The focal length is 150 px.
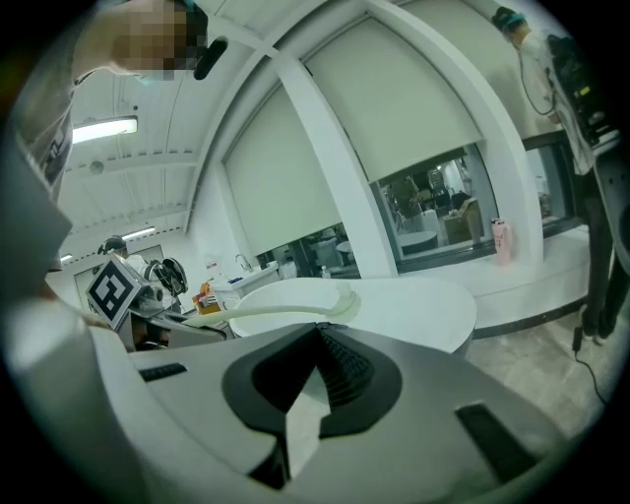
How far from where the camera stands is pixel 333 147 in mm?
821

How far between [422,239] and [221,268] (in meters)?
3.011

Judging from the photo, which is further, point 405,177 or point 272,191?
point 272,191

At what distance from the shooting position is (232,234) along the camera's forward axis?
187.6cm

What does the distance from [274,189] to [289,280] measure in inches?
35.85

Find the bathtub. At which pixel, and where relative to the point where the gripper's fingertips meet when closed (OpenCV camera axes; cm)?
(412, 306), offset (52.0, 24.7, 57.4)

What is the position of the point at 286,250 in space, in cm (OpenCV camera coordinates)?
(-34.4, 0.5, 174.3)

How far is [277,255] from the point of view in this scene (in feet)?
6.165

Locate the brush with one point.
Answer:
(285, 310)

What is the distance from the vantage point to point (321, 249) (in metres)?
1.627

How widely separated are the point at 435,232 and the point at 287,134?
57.40 inches

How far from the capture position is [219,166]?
186.0 cm

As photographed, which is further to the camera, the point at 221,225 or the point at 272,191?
the point at 221,225

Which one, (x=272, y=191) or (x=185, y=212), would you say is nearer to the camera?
(x=272, y=191)

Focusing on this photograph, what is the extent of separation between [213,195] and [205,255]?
113.1 cm

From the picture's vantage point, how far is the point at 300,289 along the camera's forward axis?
112.8 cm

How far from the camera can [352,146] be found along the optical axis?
0.878 m

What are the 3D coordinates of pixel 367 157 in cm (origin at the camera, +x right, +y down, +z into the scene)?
(33.6, -60.7, 84.9)

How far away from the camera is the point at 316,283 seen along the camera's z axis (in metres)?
1.105
